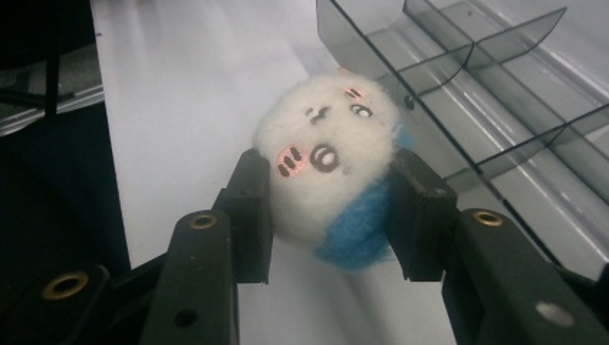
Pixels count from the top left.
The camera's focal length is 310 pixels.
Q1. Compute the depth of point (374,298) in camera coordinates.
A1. roughly 0.125 metres

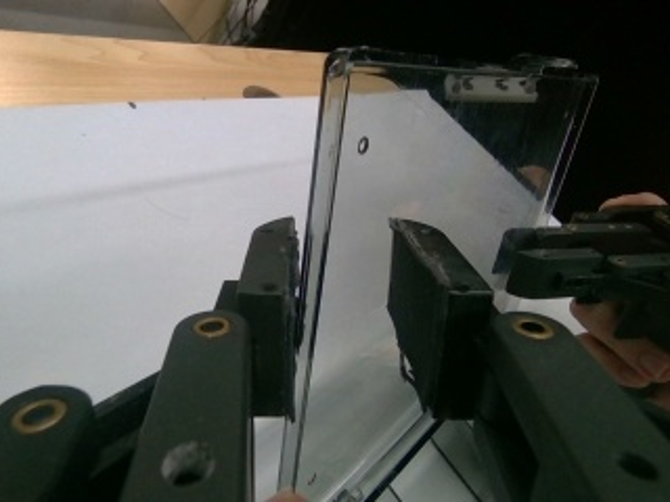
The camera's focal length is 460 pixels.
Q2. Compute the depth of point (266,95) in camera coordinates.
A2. roughly 0.405 metres

